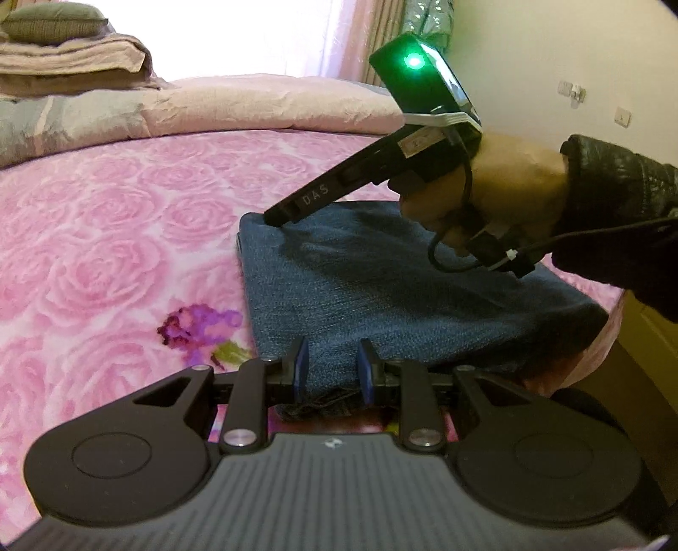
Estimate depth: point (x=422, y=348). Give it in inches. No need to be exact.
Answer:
About 6 in
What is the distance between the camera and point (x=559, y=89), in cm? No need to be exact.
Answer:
About 119 cm
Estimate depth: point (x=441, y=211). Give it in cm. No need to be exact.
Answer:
About 19 cm
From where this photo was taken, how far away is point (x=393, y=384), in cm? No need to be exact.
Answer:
About 10 cm
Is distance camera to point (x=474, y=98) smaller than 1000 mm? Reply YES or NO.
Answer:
NO
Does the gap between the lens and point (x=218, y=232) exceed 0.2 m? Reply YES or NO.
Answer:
YES
